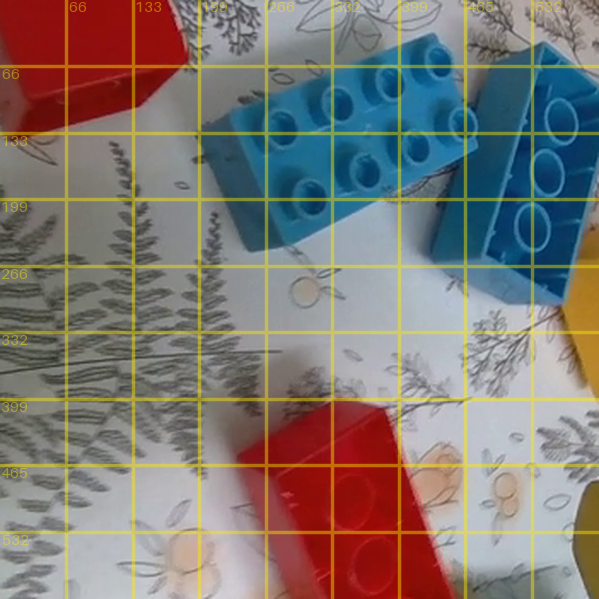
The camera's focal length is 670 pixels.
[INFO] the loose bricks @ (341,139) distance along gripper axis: 8.1 centimeters
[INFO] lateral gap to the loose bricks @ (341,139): 1.9 centimeters right
